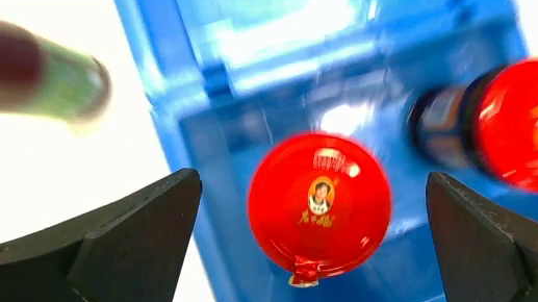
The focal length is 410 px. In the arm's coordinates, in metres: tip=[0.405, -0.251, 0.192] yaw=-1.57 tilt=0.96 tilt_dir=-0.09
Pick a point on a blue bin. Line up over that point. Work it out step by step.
Blue bin: at (287, 7)
Where the gripper would land: (303, 176)
Offset right in the picture ≈ -0.006 m
Offset up in the picture ≈ 0.128 m
Picture right, in the arm's axes = (cos(yaw), sin(yaw)) = (cos(-1.57), sin(-1.57)) = (0.001, -1.000)
Picture up, in the arm's axes = (-sin(yaw), cos(yaw)) = (1.000, 0.001)
Move = offset right × picture right + offset up × picture up = -0.006 × (0.001, -1.000) + 0.128 × (1.000, 0.001) = (0.128, 0.006) m
Target = tip + move = (0.405, -0.251) + (0.128, 0.006) = (0.533, -0.245) m
Length of the move = √(0.128² + 0.006²) = 0.128 m
Lined up already (within 0.02 m)? 0.128 ≥ 0.02, so no
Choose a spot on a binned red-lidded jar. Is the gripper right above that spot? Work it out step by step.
Binned red-lidded jar: at (319, 192)
Where the gripper would land: (303, 176)
Offset right in the picture ≈ 0.007 m
Offset up in the picture ≈ -0.007 m
Picture right, in the arm's axes = (cos(yaw), sin(yaw)) = (cos(-1.57), sin(-1.57)) = (0.001, -1.000)
Picture up, in the arm's axes = (-sin(yaw), cos(yaw)) = (1.000, 0.001)
Move = offset right × picture right + offset up × picture up = 0.007 × (0.001, -1.000) + (-0.007) × (1.000, 0.001) = (-0.007, -0.007) m
Target = tip + move = (0.405, -0.251) + (-0.007, -0.007) = (0.398, -0.258) m
Length of the move = √((-0.007)² + (-0.007)²) = 0.010 m
Lined up (within 0.02 m)? 0.010 < 0.02, so yes
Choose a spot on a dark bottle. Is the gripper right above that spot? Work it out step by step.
Dark bottle: at (49, 80)
Where the gripper would land: (303, 176)
Offset right in the picture ≈ -0.141 m
Offset up in the picture ≈ 0.052 m
Picture right, in the arm's axes = (cos(yaw), sin(yaw)) = (cos(-1.57), sin(-1.57)) = (0.001, -1.000)
Picture up, in the arm's axes = (-sin(yaw), cos(yaw)) = (1.000, 0.001)
Move = offset right × picture right + offset up × picture up = -0.141 × (0.001, -1.000) + 0.052 × (1.000, 0.001) = (0.052, 0.141) m
Target = tip + move = (0.405, -0.251) + (0.052, 0.141) = (0.457, -0.110) m
Length of the move = √(0.052² + 0.141²) = 0.150 m
Lined up (within 0.02 m)? 0.150 ≥ 0.02, so no
